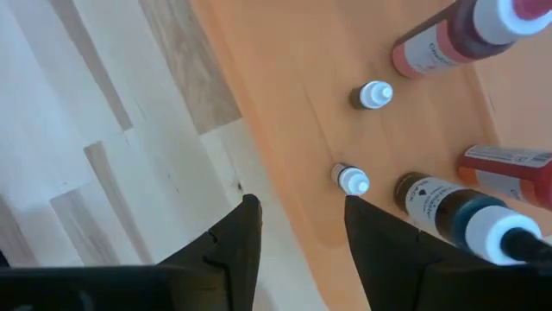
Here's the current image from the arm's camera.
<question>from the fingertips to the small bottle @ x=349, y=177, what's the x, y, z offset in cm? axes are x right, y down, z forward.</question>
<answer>(3.8, -0.6, 7.7)</answer>
